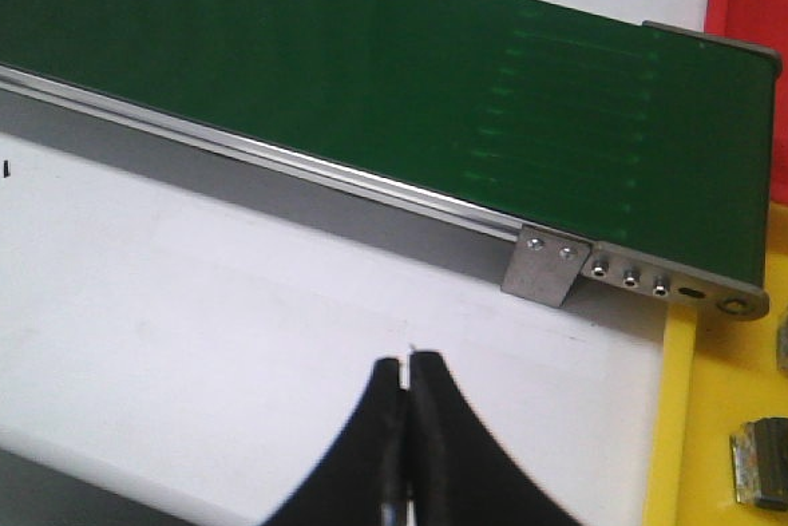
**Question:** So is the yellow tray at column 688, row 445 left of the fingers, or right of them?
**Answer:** right

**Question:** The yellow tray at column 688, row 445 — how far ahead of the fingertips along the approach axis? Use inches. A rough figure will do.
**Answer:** approximately 7 in

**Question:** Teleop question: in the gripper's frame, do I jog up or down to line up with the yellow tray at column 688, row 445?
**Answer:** down

